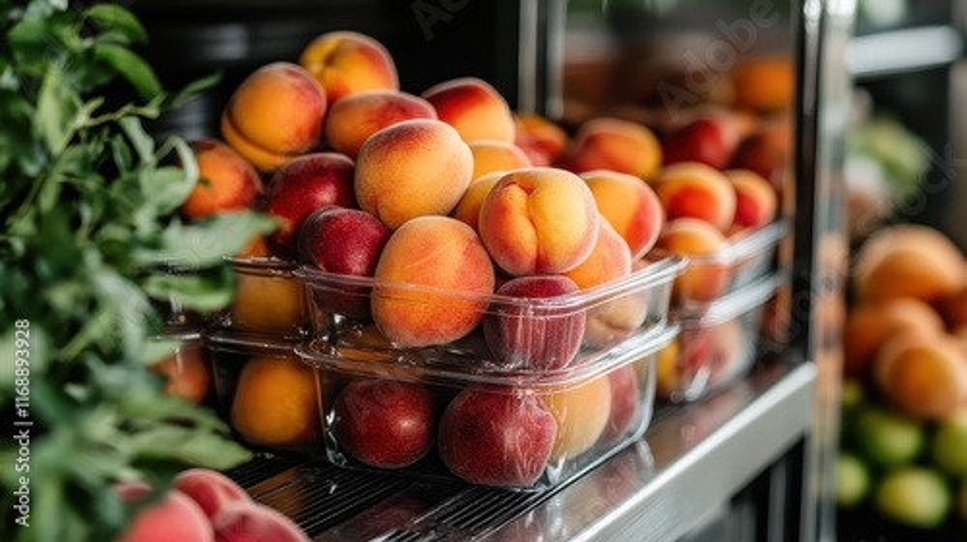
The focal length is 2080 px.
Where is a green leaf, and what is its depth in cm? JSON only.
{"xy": [130, 68], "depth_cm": 98.5}
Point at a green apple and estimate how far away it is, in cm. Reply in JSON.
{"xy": [913, 496], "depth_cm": 177.6}
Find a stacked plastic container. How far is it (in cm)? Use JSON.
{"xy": [488, 380], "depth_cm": 103.1}
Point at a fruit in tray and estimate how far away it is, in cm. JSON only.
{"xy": [498, 436], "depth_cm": 103.0}
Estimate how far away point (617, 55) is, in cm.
175.1
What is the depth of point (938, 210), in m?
2.332
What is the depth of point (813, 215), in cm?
142.5
